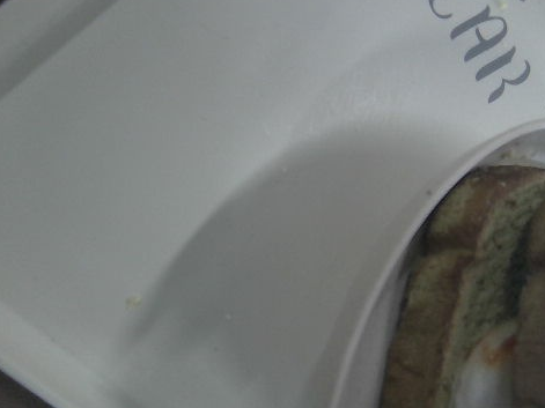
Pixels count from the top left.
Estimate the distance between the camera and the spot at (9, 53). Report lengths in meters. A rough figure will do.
0.13 meters
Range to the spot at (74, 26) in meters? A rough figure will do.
0.14 meters
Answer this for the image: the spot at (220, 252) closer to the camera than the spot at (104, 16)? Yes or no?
no
